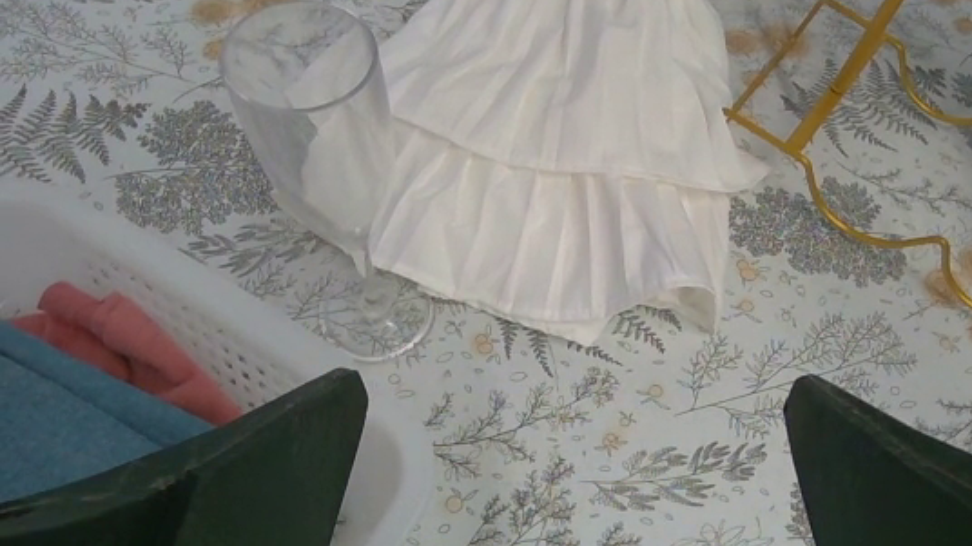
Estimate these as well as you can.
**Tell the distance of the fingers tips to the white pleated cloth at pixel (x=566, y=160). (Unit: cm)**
The straight-line distance between the gripper tips and the white pleated cloth at pixel (x=566, y=160) is 30.7 centimeters.

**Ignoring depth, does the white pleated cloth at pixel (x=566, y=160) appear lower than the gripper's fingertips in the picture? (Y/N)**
N.

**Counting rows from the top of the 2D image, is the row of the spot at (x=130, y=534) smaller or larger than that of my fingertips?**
The row number is larger for the spot at (x=130, y=534).

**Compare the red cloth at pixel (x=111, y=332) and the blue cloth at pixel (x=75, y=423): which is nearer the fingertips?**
The jaws are nearer to one of the red cloth at pixel (x=111, y=332) and the blue cloth at pixel (x=75, y=423), namely the blue cloth.

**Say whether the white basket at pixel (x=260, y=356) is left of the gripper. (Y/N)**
Y

